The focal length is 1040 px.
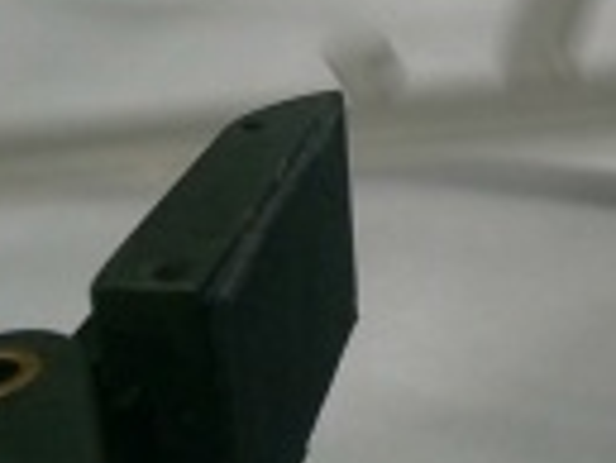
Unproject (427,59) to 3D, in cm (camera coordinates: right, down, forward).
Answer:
(3.2, -4.6, 27.8)

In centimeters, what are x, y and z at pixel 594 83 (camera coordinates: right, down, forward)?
(6.9, -3.6, 24.4)

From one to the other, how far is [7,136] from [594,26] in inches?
7.57

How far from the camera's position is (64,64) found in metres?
0.36

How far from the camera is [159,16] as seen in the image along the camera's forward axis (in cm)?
35.0

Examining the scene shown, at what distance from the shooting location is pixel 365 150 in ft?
0.89

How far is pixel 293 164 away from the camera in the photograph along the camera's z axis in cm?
9.1

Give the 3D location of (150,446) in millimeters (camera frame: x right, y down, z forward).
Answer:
(-10, 14, 77)

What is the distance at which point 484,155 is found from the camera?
249 mm

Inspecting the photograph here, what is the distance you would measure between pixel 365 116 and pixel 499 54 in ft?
0.13

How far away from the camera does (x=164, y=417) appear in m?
0.08

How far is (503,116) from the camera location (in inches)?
9.97

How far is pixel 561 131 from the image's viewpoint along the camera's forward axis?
24.1 centimetres

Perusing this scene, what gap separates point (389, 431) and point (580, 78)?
9.5cm

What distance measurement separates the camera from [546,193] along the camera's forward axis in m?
0.23
